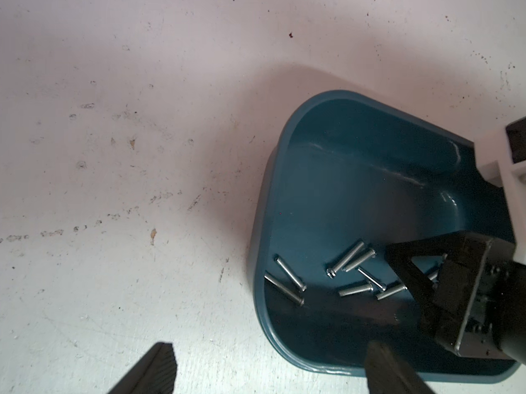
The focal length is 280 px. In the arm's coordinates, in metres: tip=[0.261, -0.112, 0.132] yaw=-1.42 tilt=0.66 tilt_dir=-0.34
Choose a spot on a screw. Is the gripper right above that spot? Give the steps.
Screw: pixel (332, 271)
Going straight down, the gripper lands at: (213, 290)
Offset right in the picture ~ 0.099 m
Offset up in the picture ~ 0.009 m
Picture right, in the arm's axes = (cos(yaw), sin(yaw)) = (cos(-1.42), sin(-1.42)) = (0.150, -0.989)
Picture up, in the arm's axes = (-sin(yaw), cos(yaw)) = (0.989, 0.150)
Move = offset right * picture right + offset up * picture up = 0.099 * (0.150, -0.989) + 0.009 * (0.989, 0.150) = (0.024, -0.097) m
Target = tip + move = (0.261, -0.112) + (0.024, -0.097) = (0.285, -0.209) m
Distance to move = sqrt(0.024**2 + (-0.097)**2) = 0.100 m
Lined up (within 0.02 m)? 0.100 >= 0.02, so no
